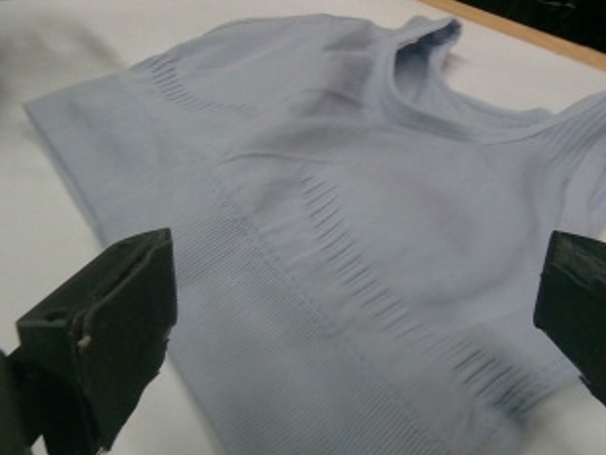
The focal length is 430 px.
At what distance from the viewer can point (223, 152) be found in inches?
8.39

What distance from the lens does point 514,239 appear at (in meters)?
0.199

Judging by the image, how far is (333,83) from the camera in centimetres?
25.7

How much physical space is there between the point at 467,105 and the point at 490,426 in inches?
9.26

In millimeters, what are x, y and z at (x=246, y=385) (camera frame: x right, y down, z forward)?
(-20, 57, 154)

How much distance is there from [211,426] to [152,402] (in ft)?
0.080

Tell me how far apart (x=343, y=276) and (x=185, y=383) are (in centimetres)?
7.4

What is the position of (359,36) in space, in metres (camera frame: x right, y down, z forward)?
(0.041, -0.137, 0.305)

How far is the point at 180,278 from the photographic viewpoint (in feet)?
0.597

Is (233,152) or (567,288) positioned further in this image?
(233,152)

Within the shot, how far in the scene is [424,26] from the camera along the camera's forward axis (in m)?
0.333

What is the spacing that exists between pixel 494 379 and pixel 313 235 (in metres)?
0.091

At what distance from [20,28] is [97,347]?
0.453 meters

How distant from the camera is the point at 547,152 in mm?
256

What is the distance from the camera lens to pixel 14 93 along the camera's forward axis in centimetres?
31.5

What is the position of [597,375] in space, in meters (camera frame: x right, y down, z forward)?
(0.053, 0.027, 0.075)

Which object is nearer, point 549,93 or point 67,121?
point 67,121

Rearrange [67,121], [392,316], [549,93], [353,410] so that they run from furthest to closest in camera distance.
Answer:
[549,93], [67,121], [392,316], [353,410]

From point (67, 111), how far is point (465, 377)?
10.81 inches

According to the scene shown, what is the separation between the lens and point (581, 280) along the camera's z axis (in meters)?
0.077

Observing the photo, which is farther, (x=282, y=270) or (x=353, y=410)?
(x=282, y=270)

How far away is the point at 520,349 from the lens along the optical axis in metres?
0.156

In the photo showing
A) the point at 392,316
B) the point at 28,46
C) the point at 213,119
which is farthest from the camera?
the point at 28,46
